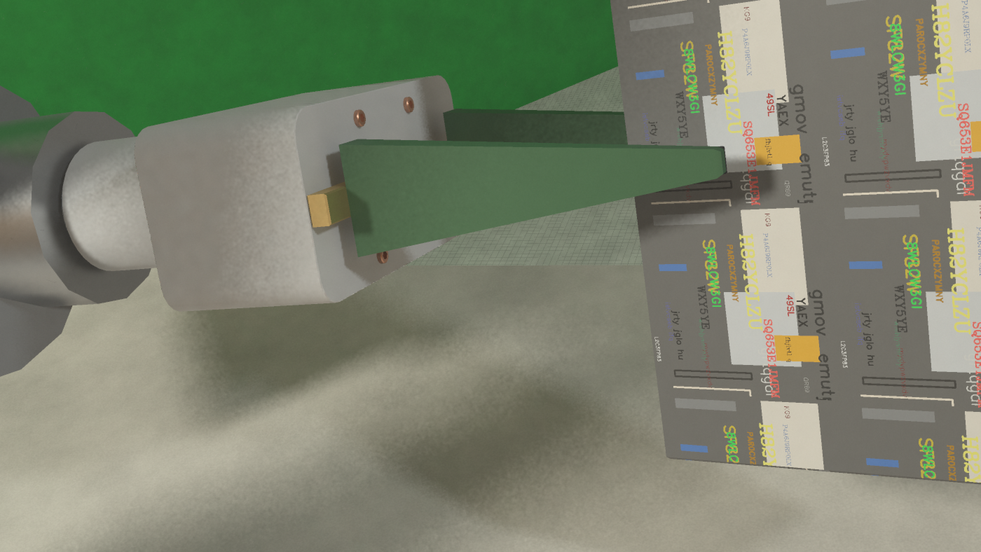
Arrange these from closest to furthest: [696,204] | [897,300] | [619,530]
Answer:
[897,300], [696,204], [619,530]

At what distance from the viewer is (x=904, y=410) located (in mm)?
310

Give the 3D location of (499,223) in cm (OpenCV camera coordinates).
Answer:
(0.2, -1.4, 32.1)

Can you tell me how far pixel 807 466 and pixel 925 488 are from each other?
0.094 m

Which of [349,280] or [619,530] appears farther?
[619,530]

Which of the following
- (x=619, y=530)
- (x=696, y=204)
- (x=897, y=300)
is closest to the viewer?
(x=897, y=300)

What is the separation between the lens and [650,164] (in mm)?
305

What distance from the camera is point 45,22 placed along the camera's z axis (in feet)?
7.215

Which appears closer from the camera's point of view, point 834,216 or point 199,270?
point 834,216

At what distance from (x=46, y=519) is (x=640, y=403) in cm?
23.2

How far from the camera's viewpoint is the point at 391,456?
1.521 feet

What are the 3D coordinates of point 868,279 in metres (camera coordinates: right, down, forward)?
(0.095, 0.001, 0.306)

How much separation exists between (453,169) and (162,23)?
6.985 feet

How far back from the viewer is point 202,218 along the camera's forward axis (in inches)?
13.28

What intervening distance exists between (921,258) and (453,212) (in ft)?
0.391

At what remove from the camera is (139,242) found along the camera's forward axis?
389 millimetres

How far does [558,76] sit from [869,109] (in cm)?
257.8

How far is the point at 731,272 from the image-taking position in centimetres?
32.6

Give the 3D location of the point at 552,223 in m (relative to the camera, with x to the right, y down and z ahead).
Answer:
(0.118, -0.101, 2.318)

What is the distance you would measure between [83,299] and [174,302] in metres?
0.074

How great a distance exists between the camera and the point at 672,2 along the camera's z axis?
0.316m

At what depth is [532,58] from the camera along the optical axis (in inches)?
109.46

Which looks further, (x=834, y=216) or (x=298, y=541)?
(x=298, y=541)
